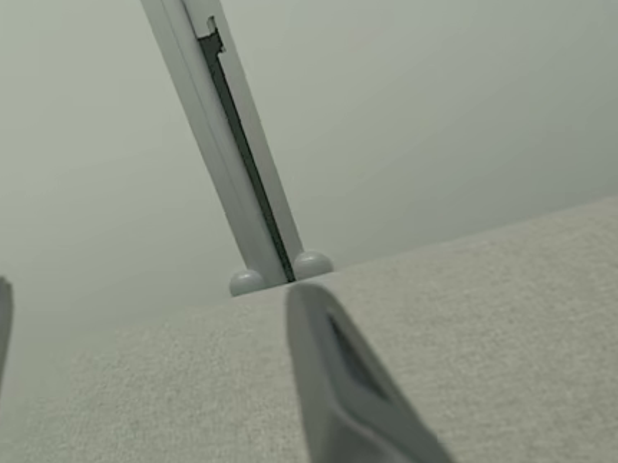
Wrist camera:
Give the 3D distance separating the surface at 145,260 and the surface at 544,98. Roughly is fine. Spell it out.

Four hundred eleven millimetres

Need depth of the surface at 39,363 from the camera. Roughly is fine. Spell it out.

Four hundred fifty-one millimetres

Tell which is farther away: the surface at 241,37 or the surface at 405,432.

The surface at 241,37

